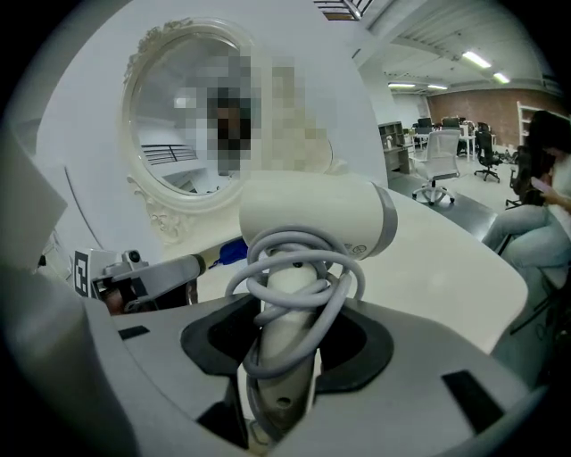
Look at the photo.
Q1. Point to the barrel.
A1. (x=312, y=217)

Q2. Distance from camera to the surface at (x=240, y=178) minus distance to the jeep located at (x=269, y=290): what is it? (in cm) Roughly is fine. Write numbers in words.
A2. Not in this picture.

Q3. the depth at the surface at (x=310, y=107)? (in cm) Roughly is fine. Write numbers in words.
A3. Twenty-six centimetres.

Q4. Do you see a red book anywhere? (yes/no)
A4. No.

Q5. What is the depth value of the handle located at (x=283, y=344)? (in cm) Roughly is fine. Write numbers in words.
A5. Seven centimetres.

